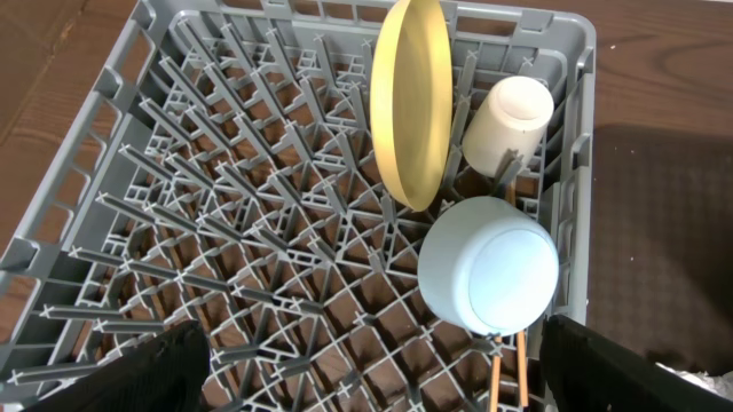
From the lens, the spot at (698, 316) is about 0.350 m away.
Between the spot at (561, 52) and the spot at (307, 101), the distance is 0.277 m.
The spot at (561, 52) sits 0.389 m from the camera.
The straight-line distance between the spot at (340, 350) and the spot at (472, 183) is 0.221 m.
The depth of the spot at (340, 350) is 0.362 m.
The spot at (472, 183) lies at roughly 0.406 m from the camera.
